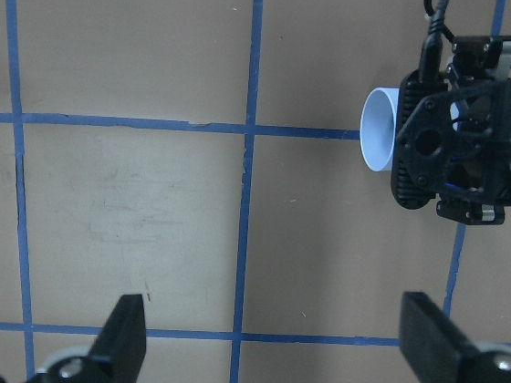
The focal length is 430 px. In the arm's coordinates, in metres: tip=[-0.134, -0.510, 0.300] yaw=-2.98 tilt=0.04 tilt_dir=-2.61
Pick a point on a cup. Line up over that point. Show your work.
Cup: at (378, 114)
Going straight down, the gripper lands at: (248, 181)
Error right in the image ≈ 0.131 m
Error up in the image ≈ 0.067 m
Image right, in the arm's axes = (cos(yaw), sin(yaw)) = (cos(-2.98), sin(-2.98)) = (-0.987, -0.161)
Image up, in the arm's axes = (-sin(yaw), cos(yaw)) = (0.161, -0.987)
Move = error right × image right + error up × image up = 0.131 × (-0.987, -0.161) + 0.067 × (0.161, -0.987) = (-0.119, -0.087) m
New position = tip + move = (-0.134, -0.510) + (-0.119, -0.087) = (-0.253, -0.597) m
Length of the move = √((-0.119)² + (-0.087)²) = 0.147 m
Lined up to begin with (within 0.02 m)? 0.147 ≥ 0.02, so no
